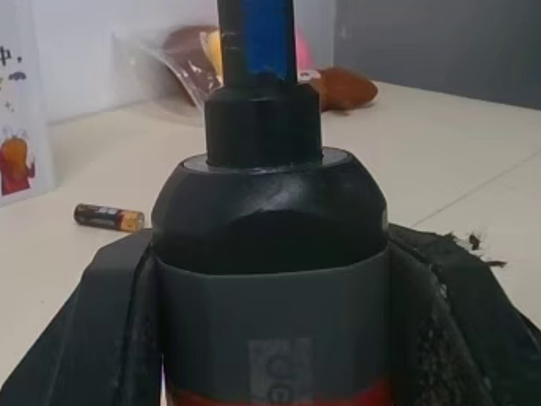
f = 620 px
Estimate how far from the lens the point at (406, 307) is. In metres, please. It's about 0.082 m away.
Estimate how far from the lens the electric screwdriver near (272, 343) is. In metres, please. It's about 0.079 m away.
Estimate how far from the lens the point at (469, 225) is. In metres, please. It's about 0.416 m away.
